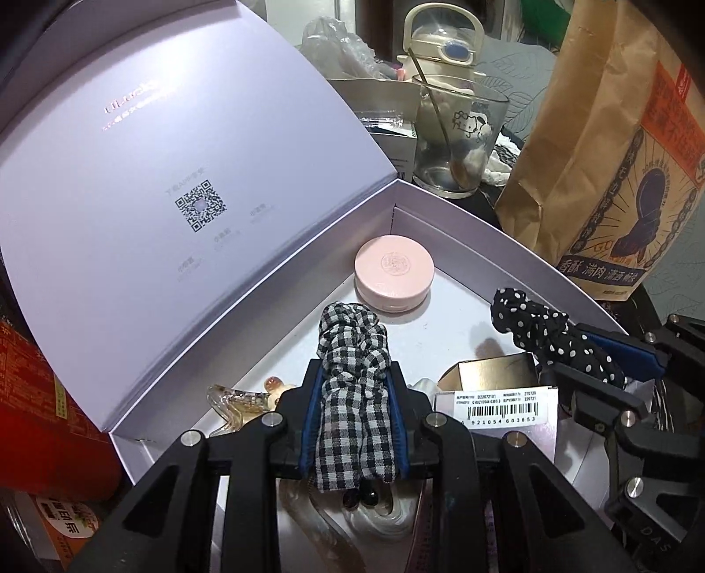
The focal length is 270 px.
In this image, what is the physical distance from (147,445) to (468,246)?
0.219m

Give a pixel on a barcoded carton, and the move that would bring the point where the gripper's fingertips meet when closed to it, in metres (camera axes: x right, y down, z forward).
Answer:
(498, 396), offset (0.056, 0.003, -0.043)

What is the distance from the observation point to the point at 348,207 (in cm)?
14.2

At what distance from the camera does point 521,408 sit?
0.083 m

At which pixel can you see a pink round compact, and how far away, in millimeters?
[394,273], 159 millimeters

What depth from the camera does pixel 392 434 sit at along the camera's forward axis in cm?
8.7

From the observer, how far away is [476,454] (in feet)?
0.213

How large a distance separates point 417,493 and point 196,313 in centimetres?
12.0

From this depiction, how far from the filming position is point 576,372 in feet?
0.259

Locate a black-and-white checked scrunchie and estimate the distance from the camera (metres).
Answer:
(352, 334), 0.113 metres

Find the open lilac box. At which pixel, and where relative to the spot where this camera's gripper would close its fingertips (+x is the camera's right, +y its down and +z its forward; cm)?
[484,233], offset (7.9, -7.3, 1.1)

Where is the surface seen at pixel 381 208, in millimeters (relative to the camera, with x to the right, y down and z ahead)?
(19, -57, 165)

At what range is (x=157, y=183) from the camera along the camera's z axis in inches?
3.60

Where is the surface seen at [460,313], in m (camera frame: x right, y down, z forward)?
(0.072, 0.010, 0.168)

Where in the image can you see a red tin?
[35,418]

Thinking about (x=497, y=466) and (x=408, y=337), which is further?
(x=408, y=337)

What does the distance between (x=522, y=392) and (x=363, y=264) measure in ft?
0.371

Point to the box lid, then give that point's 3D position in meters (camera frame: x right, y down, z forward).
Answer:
[176,176], at (-0.080, -0.056, 0.096)

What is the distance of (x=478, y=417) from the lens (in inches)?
3.32

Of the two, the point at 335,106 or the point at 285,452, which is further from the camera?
the point at 335,106

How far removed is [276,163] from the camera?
12.0cm

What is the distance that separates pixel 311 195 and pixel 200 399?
0.405ft
